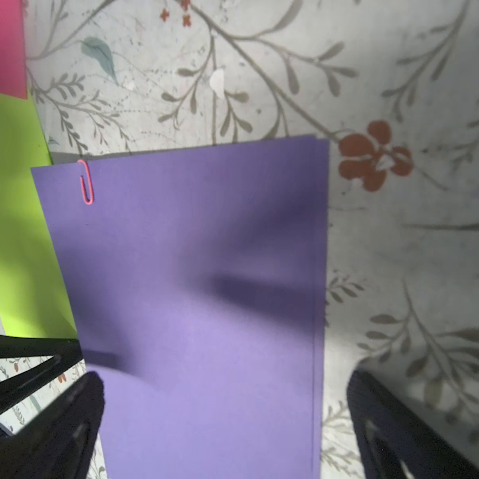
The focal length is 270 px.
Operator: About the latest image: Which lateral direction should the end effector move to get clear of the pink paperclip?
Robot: right
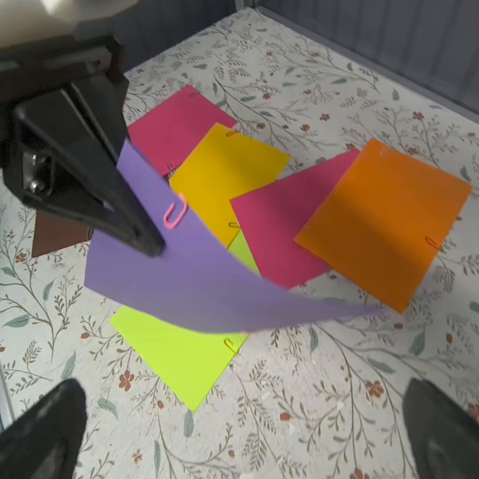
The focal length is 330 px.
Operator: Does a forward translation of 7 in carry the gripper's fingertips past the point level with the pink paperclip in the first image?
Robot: yep
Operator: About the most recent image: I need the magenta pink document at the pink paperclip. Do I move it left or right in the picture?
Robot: left
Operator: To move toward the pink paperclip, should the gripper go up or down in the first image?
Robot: up
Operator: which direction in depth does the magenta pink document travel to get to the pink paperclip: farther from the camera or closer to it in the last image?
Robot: closer
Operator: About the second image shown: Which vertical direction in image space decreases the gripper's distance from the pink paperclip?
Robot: up
